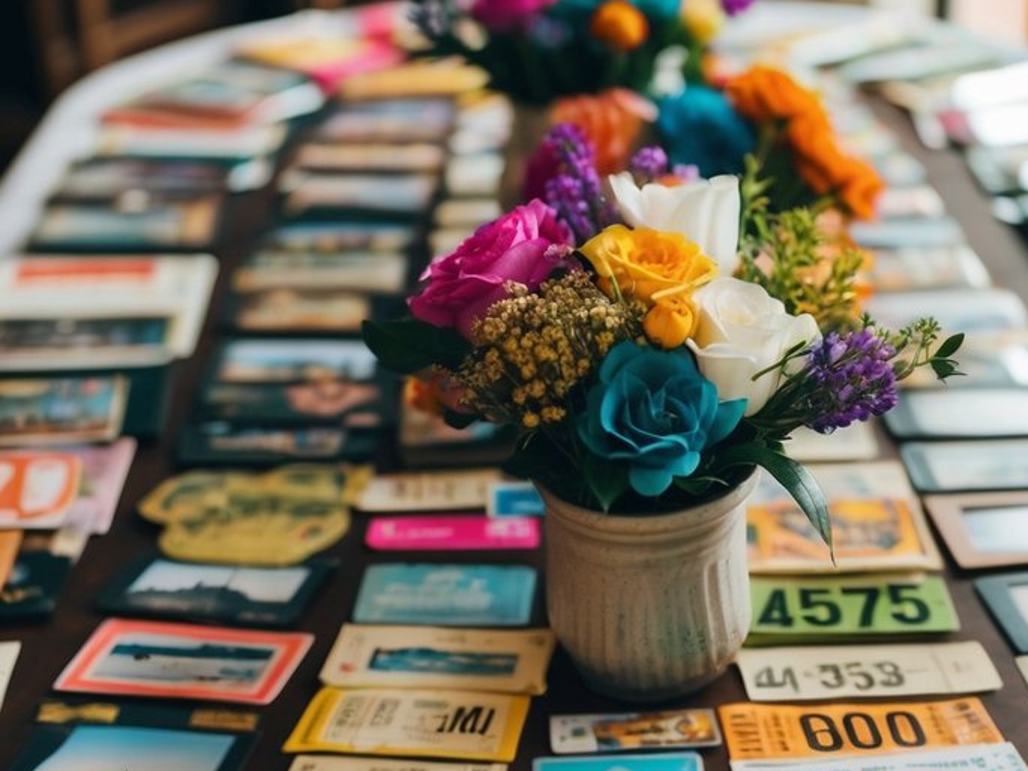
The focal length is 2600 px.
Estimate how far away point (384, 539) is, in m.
1.428
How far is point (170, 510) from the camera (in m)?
1.459
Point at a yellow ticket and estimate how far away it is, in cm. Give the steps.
Pixel: (851, 728)
Endpoints: (727, 731), (992, 723)
Apparent size = √((992 − 727)² + (731 − 723)²) = 265 px
Real size ≈ 12.9 cm
Distance from the camera = focal length × real size / apparent size = 2600 × 12.9 / 265 = 126.6 cm
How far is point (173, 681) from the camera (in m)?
1.310
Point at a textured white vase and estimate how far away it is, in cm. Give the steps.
Pixel: (650, 593)
Endpoints: (548, 602), (746, 585)
Apparent size = √((746 − 548)² + (602 − 585)²) = 199 px
Real size ≈ 9.7 cm
Distance from the camera = focal length × real size / apparent size = 2600 × 9.7 / 199 = 126.7 cm
